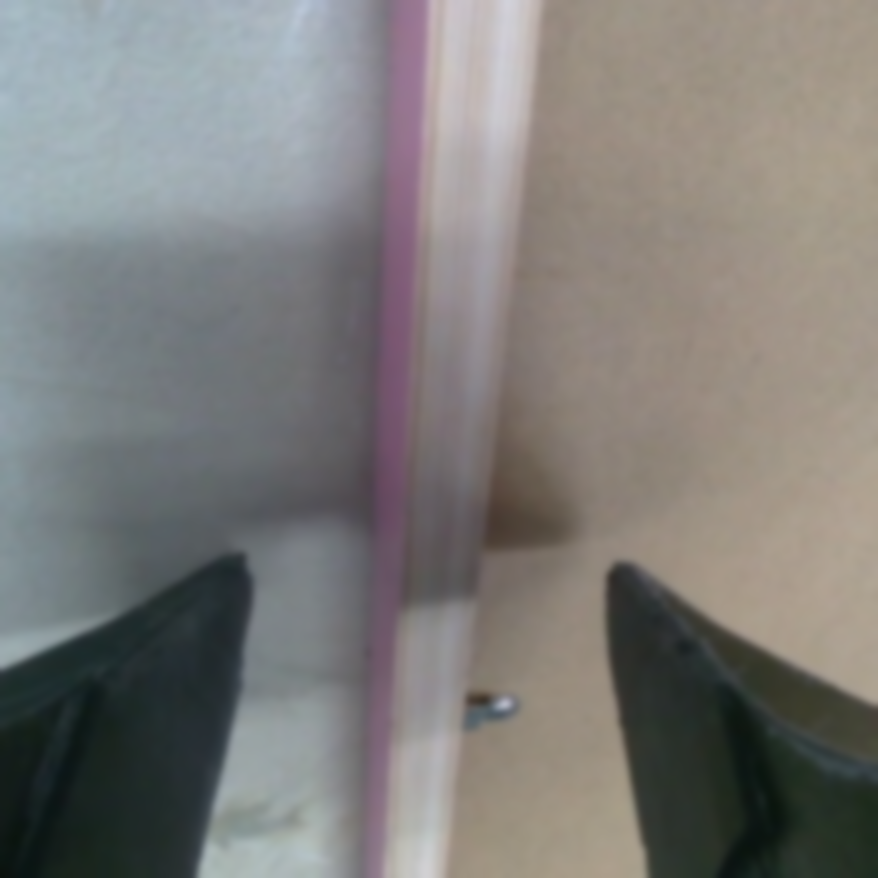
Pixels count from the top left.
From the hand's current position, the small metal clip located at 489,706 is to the right.
